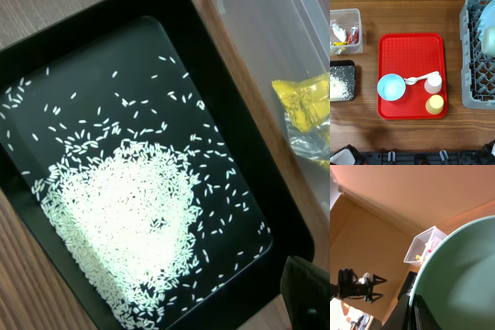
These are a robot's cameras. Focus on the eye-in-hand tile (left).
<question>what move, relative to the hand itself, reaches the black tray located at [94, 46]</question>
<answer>Move 3.7 cm left, 5.3 cm up and 19.0 cm forward.</answer>
